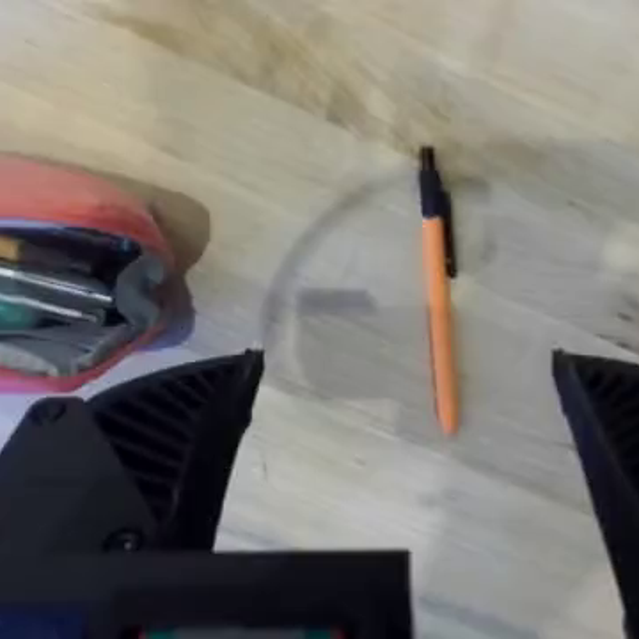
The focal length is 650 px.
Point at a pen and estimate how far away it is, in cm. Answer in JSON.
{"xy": [439, 258], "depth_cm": 32.1}
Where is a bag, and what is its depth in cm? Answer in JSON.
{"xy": [36, 313], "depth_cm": 29.8}
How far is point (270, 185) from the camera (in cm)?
32.4
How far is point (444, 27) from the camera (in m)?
0.31
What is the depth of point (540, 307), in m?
0.33
